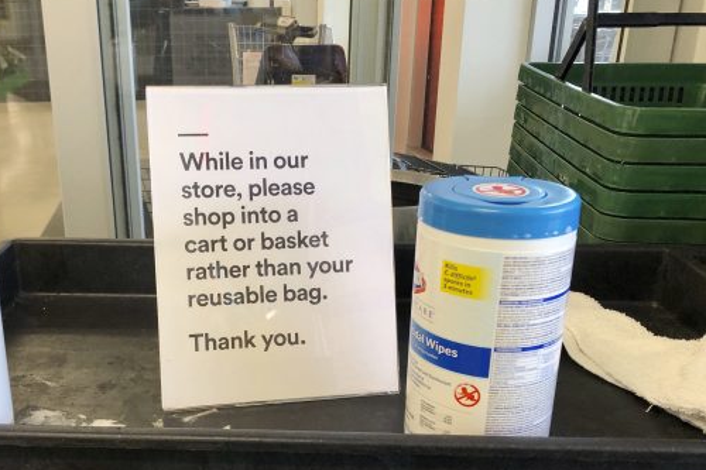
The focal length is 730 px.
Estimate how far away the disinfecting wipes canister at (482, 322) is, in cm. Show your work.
Edges: (503, 176), (478, 435)
Actual span ≈ 20.1 cm
Apparent span = √((503 - 478)² + (435 - 176)²) = 260 px
Distance = focal length × actual span / apparent span = 730 × 20.1 / 260 = 56.4 cm
